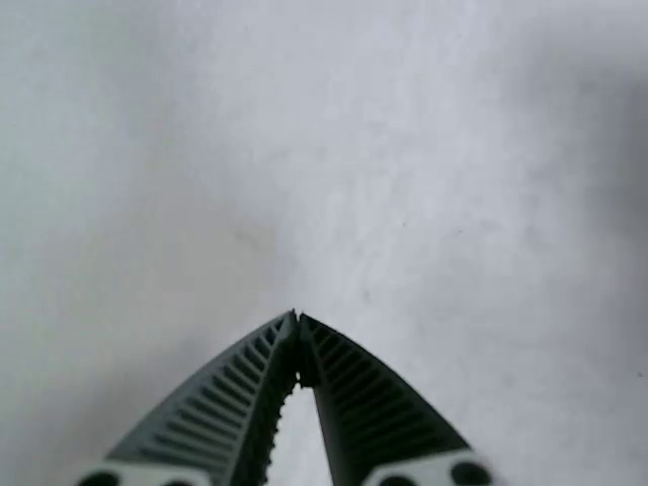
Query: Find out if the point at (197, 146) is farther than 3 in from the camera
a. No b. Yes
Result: b
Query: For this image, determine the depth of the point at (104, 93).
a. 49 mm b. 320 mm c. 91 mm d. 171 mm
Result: d
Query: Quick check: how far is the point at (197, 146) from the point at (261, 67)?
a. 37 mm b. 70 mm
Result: a
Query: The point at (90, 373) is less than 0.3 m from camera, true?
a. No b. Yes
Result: b
